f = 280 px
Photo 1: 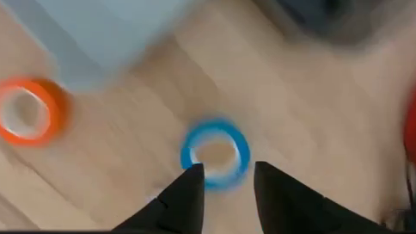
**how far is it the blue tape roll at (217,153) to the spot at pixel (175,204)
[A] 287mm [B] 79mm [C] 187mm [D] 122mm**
[C]

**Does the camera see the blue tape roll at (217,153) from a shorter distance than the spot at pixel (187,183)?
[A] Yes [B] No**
[B]

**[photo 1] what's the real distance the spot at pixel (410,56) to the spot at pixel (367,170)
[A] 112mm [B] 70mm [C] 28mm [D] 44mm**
[A]

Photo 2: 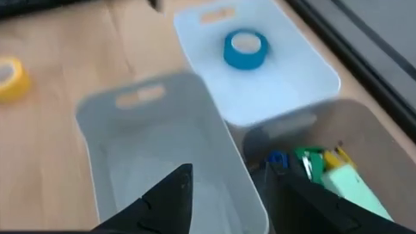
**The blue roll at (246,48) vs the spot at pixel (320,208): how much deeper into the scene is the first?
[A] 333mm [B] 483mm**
[A]

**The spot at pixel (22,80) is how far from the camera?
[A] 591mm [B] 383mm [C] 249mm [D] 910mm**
[B]

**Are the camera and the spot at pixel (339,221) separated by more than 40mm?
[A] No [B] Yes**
[B]

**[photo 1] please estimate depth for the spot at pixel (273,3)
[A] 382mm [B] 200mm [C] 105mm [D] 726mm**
[B]

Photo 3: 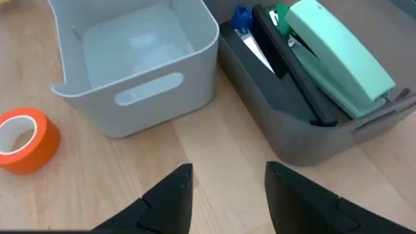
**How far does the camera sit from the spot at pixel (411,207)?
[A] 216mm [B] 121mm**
[A]

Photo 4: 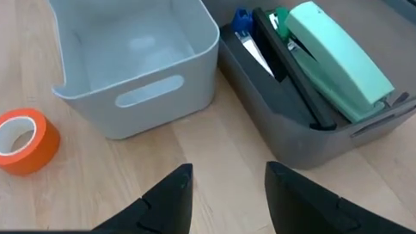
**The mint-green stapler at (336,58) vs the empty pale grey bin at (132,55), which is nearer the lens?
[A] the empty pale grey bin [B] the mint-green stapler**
[B]

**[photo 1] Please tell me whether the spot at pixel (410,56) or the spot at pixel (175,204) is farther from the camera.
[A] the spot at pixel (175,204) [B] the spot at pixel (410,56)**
[B]

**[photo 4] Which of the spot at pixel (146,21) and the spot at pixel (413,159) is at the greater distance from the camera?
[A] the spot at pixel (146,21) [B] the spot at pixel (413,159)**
[A]

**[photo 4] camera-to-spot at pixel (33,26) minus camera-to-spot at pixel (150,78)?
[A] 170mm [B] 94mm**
[A]

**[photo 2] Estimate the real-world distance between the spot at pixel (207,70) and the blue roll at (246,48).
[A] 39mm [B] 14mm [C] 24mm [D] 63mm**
[D]

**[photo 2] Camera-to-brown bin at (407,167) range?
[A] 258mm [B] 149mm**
[A]

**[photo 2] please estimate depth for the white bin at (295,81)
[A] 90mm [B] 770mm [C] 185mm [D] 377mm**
[D]

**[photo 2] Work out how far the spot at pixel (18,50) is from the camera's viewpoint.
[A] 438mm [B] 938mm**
[A]

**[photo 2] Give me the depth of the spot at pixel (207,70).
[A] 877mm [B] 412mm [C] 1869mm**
[B]

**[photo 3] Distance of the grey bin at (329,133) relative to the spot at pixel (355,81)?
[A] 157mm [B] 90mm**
[B]

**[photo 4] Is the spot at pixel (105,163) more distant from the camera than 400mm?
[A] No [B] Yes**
[A]

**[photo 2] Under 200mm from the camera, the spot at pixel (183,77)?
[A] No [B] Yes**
[A]

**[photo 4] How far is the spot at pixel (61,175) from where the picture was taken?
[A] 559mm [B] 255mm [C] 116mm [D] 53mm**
[B]

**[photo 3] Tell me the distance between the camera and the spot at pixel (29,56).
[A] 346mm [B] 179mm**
[A]

